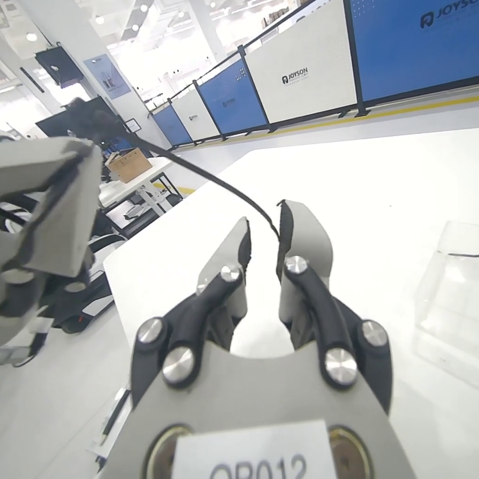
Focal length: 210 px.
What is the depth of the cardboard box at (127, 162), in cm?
137.7
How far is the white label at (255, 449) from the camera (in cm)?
4.4
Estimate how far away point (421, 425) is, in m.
0.14
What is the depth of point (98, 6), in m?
3.66
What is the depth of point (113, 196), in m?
1.38
